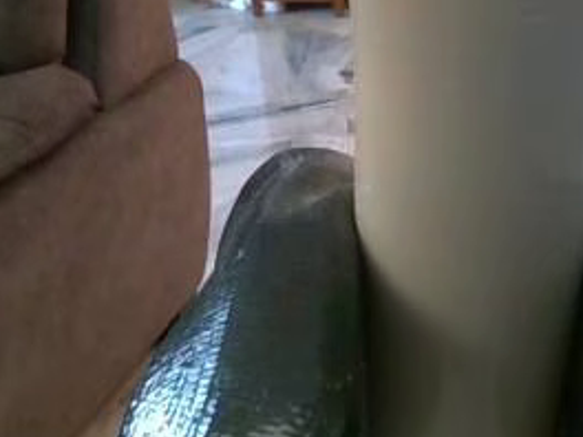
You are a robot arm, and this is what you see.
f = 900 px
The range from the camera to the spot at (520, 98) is 6.4 centimeters.
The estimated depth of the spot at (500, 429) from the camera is 8.2 centimeters.
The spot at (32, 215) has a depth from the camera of 96.8 centimeters.
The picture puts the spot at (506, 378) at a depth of 7.8 centimeters.
